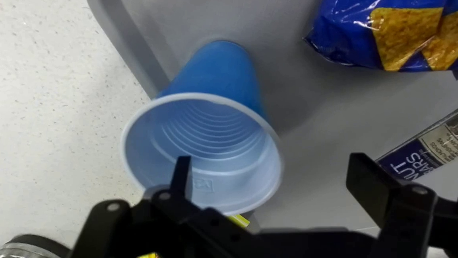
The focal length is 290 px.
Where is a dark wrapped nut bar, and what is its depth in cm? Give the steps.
Position in the image: (427, 152)
Edge pixels: (421, 131), (442, 165)
Apparent size = sqrt((442 - 421)^2 + (165 - 131)^2) = 40 px
True size ≈ 3.4 cm
Depth = focal length * true size / apparent size = 290 * 3.4 / 40 = 24.6 cm
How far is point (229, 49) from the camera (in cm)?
22.1
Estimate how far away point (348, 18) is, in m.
0.175
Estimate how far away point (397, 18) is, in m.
0.161
